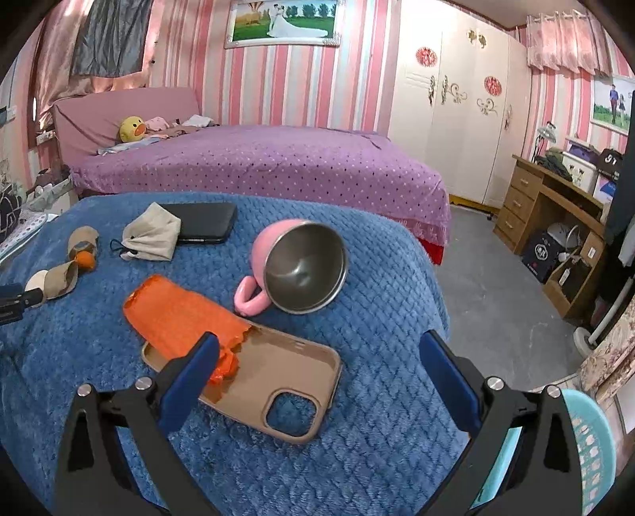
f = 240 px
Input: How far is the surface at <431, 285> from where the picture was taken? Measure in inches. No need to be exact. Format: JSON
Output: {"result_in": 13}
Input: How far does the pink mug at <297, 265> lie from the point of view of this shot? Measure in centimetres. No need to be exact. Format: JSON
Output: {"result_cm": 25}
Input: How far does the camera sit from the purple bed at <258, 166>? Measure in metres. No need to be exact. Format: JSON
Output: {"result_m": 0.87}
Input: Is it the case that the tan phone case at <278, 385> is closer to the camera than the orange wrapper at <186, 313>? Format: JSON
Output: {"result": true}
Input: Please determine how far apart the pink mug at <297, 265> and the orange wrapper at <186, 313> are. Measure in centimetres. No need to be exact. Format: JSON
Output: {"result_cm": 12}
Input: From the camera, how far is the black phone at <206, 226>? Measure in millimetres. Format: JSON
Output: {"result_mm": 296}
